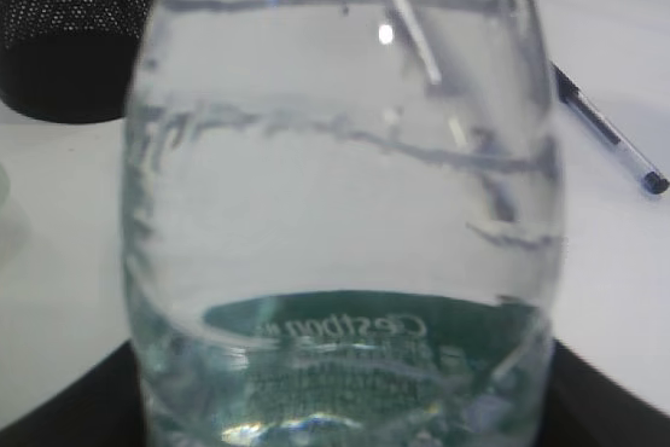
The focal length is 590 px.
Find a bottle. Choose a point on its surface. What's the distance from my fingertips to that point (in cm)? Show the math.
Where the fingertips would meet: at (339, 337), depth ~ 12.0 cm
Bottle: at (342, 170), depth ~ 25.7 cm
Forward = object depth - fingertip depth = 25.7 - 12.0 = 13.7 cm
Right of the fingertips ~ 0.4 cm
Down from the fingertips ~ -3.6 cm
Total distance = sqrt(forward**2 + right**2 + down**2) = sqrt(13.7**2 + 0.4**2 + (-3.6)**2) = 14.2 cm
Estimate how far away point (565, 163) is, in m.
0.297
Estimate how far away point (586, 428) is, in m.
0.073
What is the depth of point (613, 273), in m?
0.240
